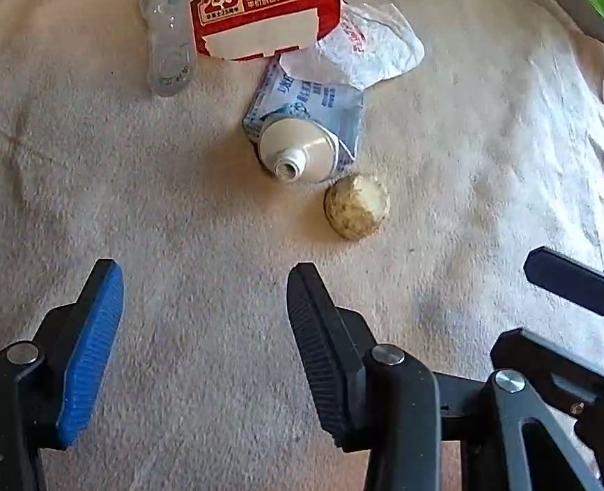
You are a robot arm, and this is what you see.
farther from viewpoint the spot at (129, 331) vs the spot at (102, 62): spot at (102, 62)
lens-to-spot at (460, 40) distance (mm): 322
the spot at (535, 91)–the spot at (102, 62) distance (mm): 357
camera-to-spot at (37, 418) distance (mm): 62
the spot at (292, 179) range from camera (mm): 183
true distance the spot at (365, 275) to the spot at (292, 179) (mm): 63
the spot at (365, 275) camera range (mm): 212
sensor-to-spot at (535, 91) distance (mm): 336
